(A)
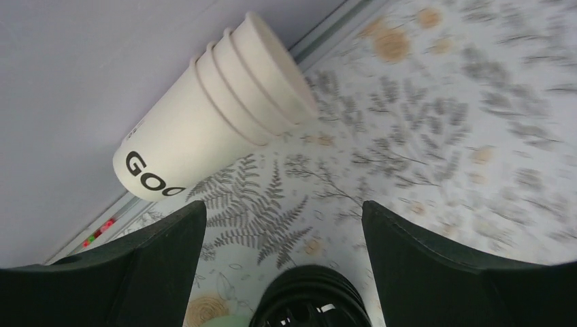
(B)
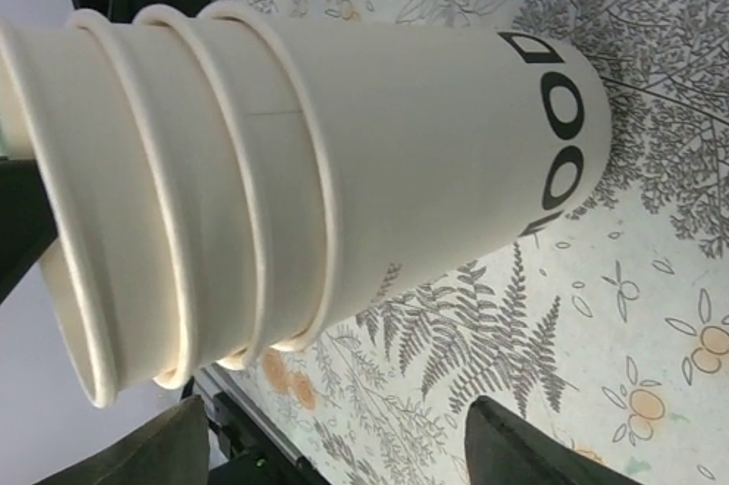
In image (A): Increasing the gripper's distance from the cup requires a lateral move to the right.
